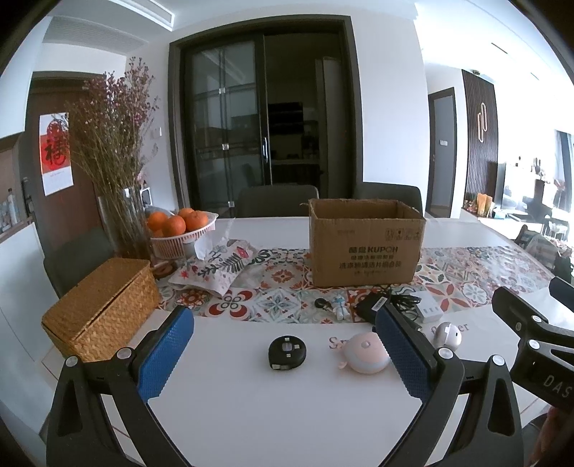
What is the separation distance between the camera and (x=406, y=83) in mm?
1190

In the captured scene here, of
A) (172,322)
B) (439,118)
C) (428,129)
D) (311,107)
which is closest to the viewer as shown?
(172,322)

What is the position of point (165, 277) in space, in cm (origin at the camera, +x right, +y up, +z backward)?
(-28.6, -7.8, -47.1)

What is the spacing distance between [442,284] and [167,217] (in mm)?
822

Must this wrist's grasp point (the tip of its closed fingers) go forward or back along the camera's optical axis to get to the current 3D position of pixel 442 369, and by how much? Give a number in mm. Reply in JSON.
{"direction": "back", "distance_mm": 77}

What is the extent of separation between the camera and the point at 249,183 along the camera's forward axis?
1.80 m

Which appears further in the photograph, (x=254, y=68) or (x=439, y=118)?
(x=439, y=118)

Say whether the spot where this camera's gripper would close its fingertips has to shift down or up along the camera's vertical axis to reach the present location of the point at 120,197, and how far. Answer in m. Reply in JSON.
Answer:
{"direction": "up", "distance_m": 0.143}

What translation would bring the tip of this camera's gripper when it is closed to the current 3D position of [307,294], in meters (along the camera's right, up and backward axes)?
(0.046, -0.067, -0.308)

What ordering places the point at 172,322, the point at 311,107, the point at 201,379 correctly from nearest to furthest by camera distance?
the point at 172,322 → the point at 201,379 → the point at 311,107

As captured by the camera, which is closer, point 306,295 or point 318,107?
point 306,295

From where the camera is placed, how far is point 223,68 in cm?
137.5

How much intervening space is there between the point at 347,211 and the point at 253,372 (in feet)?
1.35

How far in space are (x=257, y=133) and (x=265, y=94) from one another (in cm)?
34.2

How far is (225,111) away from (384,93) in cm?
128.5

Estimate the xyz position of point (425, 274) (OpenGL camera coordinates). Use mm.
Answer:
(345, -75, -458)

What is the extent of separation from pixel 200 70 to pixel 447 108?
3.40 m

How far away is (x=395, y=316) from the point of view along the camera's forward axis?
88 mm

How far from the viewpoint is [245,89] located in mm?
1456

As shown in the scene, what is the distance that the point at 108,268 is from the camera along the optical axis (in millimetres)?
368

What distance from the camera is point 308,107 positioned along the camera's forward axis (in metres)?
1.61

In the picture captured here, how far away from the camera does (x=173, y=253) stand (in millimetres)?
582

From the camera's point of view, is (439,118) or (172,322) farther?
(439,118)

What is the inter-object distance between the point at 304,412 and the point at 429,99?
4296 millimetres

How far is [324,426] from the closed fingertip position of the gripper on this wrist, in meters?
0.20

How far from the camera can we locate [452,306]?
0.34 metres

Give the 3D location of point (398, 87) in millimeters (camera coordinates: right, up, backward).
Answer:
(885, 1220, -1219)
